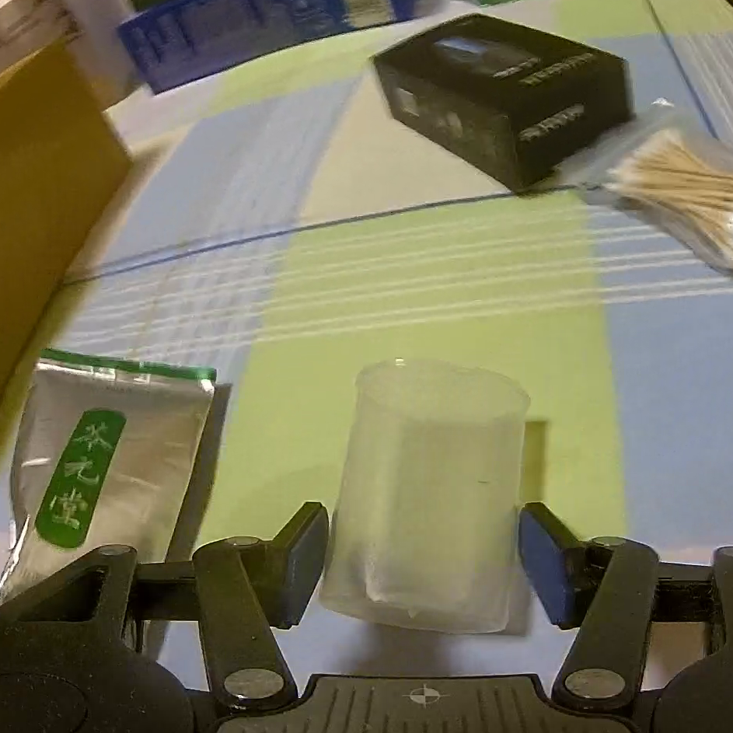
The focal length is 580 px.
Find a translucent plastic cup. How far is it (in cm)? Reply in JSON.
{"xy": [423, 535], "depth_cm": 12.6}
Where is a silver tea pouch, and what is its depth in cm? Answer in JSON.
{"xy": [107, 441], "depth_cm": 18.4}
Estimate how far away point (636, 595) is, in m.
0.08
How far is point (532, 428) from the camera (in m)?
0.19
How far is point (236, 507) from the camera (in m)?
0.20
